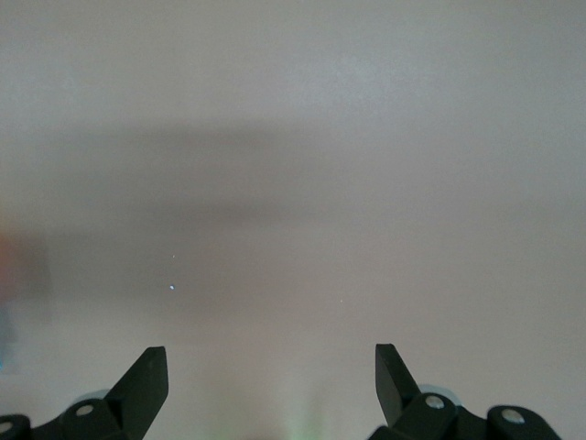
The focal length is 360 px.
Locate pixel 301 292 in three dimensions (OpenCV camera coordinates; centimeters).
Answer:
(1.1, 11.9, 59.1)

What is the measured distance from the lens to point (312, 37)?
472 mm

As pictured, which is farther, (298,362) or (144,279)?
(298,362)

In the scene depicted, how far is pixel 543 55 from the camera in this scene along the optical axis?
0.482 metres

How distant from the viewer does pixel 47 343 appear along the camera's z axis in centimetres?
61.6

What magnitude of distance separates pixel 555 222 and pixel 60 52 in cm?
76.8

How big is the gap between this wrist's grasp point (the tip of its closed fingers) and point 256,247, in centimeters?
40.5

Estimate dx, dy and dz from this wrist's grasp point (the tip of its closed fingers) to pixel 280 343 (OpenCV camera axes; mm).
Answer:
(-15, 154, 458)

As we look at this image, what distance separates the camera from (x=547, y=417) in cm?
67.9

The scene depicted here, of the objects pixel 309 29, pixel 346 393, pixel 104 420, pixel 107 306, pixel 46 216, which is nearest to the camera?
pixel 104 420

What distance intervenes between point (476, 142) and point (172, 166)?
1.474ft

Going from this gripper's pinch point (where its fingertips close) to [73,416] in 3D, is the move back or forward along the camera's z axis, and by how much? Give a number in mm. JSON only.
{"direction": "back", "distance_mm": 64}

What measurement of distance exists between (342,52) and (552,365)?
2.157 feet

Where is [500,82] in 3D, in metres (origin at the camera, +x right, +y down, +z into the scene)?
(0.287, -0.195, 0.491)

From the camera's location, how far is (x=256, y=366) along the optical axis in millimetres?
637

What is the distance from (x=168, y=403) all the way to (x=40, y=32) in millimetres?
632

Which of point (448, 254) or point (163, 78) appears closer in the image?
point (163, 78)

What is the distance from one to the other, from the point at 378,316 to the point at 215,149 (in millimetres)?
383

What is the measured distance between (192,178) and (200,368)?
1.136 ft

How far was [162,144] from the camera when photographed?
514 mm

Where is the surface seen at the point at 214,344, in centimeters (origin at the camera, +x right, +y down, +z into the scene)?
(-14.2, 21.6, 62.1)

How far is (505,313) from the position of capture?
0.606 meters

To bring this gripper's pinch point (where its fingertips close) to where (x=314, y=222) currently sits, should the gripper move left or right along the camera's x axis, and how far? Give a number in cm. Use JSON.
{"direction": "right", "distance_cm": 4.1}

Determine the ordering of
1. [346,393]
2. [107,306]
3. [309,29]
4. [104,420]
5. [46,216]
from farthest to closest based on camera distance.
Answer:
[346,393]
[107,306]
[46,216]
[309,29]
[104,420]

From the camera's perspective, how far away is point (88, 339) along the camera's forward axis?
615 millimetres

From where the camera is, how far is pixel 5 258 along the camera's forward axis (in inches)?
22.22

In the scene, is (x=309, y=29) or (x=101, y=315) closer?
(x=309, y=29)
